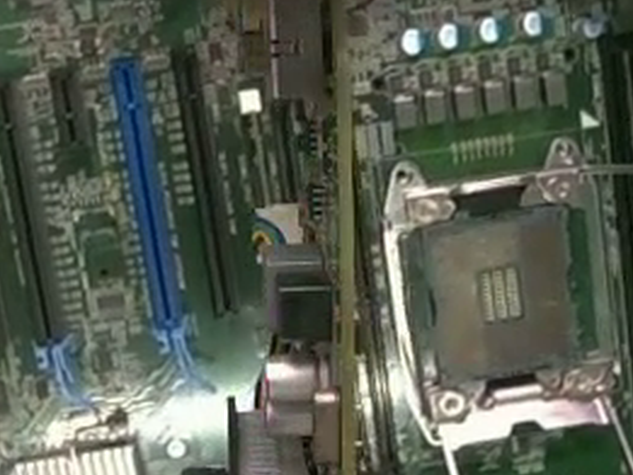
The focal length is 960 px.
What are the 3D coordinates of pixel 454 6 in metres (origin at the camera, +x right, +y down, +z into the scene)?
(0.046, -0.078, 0.324)

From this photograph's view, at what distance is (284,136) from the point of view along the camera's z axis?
1.054ft

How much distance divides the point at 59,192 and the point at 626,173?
194 millimetres

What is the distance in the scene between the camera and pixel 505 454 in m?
0.35

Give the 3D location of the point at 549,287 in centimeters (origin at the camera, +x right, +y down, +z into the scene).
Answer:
(8.1, 1.7, 34.4)

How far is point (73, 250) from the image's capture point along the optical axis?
1.060 feet

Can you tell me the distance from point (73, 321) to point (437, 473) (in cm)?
14.1

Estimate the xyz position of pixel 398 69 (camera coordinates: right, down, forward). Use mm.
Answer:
(28, -57, 325)

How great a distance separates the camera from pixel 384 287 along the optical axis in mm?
337

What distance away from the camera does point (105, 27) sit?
0.31 metres

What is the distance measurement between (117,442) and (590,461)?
17.1 centimetres

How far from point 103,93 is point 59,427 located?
11.8 centimetres

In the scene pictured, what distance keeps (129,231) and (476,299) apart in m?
0.12

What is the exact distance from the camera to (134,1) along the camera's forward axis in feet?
1.02

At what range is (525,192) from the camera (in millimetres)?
336

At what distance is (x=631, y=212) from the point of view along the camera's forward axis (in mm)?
340

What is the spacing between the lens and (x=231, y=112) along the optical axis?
0.32m

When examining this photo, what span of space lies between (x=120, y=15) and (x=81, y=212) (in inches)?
2.66
